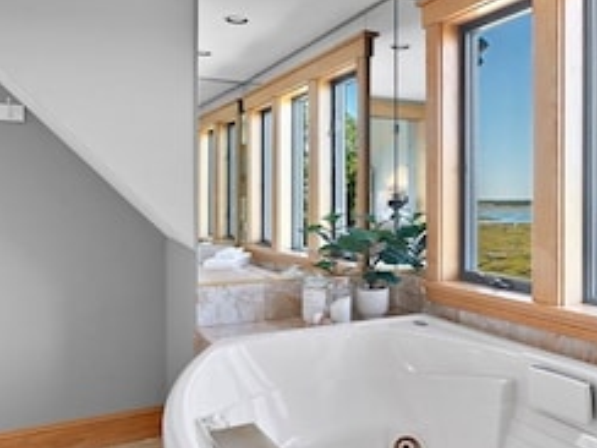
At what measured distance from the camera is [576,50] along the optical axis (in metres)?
1.97

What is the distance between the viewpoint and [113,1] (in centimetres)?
251

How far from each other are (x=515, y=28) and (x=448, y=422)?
163 centimetres

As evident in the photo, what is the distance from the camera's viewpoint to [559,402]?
66.3 inches

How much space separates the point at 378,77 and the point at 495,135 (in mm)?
737

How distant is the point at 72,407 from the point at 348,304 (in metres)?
1.44

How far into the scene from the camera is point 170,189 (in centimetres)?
260

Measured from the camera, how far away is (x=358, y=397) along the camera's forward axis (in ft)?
7.40

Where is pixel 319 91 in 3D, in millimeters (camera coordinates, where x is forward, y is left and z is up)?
(3131, -144, 708)

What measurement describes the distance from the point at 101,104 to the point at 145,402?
5.01 feet

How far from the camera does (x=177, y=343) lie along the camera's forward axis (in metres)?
2.99

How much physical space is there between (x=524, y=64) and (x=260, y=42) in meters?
1.36

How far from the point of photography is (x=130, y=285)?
3.15 meters

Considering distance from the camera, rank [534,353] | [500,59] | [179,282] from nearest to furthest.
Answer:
[534,353] → [500,59] → [179,282]

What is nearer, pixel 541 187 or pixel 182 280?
pixel 541 187

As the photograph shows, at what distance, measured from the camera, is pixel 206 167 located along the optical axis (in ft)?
9.17

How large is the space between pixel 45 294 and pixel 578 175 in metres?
2.44

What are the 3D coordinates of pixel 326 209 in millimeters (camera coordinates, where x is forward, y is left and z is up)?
(3076, -180, 84)

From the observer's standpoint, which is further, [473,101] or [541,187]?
[473,101]

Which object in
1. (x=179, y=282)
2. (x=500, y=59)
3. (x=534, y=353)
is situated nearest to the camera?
(x=534, y=353)

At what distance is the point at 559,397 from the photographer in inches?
66.3

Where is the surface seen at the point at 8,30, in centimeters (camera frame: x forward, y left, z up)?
(237, 104, 73)
